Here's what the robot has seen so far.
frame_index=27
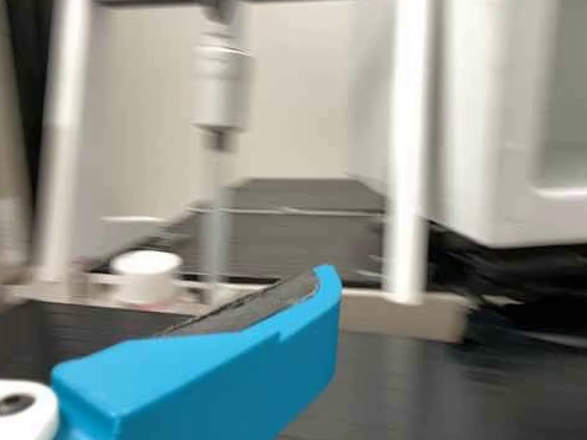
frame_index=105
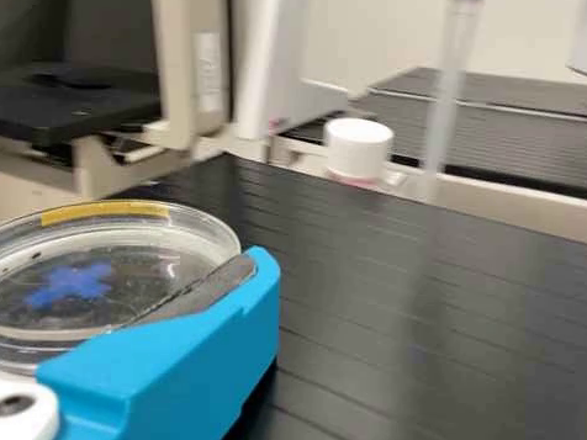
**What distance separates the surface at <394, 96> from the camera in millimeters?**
That's 616 millimetres.

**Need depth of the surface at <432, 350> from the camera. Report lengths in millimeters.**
Its depth is about 193 millimetres.

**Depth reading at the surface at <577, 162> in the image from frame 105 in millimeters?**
It's 410 millimetres away.

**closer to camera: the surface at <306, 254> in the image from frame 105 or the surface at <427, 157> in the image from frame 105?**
The surface at <306, 254> in the image from frame 105, it seems.

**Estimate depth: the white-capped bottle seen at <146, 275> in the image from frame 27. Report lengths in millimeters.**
Roughly 408 millimetres.

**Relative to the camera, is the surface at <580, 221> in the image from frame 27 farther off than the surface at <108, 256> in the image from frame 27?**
no

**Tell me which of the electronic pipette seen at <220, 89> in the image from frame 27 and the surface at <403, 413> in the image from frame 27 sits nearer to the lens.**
The surface at <403, 413> in the image from frame 27 is closer.

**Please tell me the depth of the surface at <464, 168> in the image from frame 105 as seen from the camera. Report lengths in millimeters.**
Maybe 385 millimetres.

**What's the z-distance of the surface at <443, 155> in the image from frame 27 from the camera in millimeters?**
About 396 millimetres from the camera.

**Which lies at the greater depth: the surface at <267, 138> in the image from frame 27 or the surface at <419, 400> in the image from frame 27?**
The surface at <267, 138> in the image from frame 27 is the more distant one.

